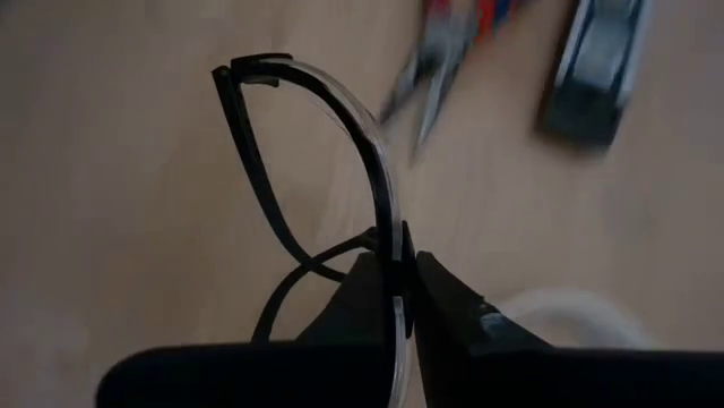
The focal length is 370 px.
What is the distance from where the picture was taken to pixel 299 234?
183 millimetres

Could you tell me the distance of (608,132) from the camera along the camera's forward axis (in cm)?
19.6

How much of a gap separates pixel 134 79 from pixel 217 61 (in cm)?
4.6

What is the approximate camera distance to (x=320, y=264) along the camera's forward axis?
18.2 cm

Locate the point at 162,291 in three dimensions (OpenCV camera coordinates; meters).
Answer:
(-0.095, 0.040, 0.171)

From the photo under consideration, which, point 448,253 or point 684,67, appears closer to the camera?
point 448,253

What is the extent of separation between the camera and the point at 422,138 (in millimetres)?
199

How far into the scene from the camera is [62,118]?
0.622 ft

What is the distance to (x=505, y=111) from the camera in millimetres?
209

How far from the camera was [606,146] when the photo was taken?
0.196 m

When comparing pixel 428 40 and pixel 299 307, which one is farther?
pixel 428 40

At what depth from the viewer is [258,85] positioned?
202mm

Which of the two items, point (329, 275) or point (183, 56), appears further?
point (183, 56)

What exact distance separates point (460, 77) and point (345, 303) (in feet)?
0.587

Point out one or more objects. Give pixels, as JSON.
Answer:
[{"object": "clear lens", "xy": [396, 235]}]

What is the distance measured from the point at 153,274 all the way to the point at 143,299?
1.2cm

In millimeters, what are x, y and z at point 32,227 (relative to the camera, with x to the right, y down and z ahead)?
(-160, 9, 174)

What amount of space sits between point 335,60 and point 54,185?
15.9cm
